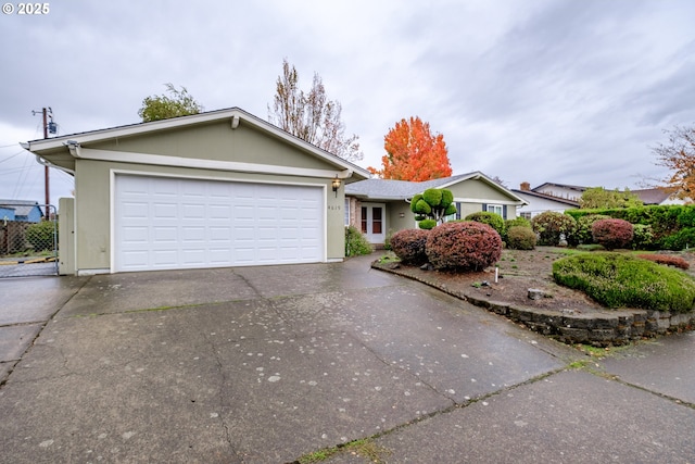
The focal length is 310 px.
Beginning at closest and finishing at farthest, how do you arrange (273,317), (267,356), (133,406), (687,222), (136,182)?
(133,406) < (267,356) < (273,317) < (136,182) < (687,222)

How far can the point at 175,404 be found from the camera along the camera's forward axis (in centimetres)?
231

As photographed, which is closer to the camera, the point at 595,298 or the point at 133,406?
the point at 133,406

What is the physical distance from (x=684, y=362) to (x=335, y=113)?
20114 millimetres

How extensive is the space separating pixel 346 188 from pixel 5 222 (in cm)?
1364

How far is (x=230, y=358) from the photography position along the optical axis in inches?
121

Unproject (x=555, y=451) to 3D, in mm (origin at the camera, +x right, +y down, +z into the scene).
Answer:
(1339, 1413, 1979)

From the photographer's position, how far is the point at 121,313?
427 centimetres

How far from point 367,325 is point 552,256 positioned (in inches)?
343

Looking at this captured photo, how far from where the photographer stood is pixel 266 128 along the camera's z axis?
8.39m

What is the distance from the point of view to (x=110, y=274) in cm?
699

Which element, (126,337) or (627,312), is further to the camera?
(627,312)

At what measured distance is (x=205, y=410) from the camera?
7.42ft

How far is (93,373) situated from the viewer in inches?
107

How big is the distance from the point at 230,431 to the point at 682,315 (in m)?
6.34

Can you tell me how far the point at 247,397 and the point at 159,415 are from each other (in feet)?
1.97

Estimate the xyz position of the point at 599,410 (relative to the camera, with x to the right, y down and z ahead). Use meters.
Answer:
(2.05, 1.45, 2.50)

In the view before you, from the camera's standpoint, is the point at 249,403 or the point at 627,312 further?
the point at 627,312

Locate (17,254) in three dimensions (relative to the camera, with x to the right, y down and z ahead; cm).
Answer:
(-1336, 92, 1246)

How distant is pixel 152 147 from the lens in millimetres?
7457

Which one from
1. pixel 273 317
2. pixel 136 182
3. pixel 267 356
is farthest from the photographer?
pixel 136 182

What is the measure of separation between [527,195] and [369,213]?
21.3m

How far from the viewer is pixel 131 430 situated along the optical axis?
2.02 m
